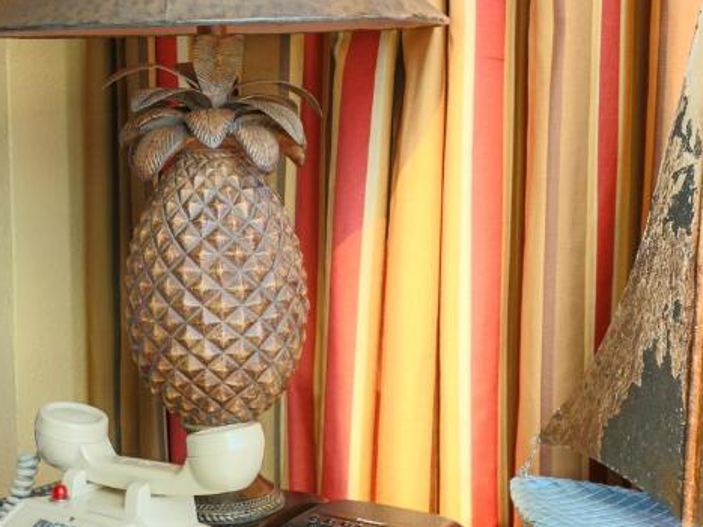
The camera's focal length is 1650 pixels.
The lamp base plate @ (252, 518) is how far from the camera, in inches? 54.7 inches
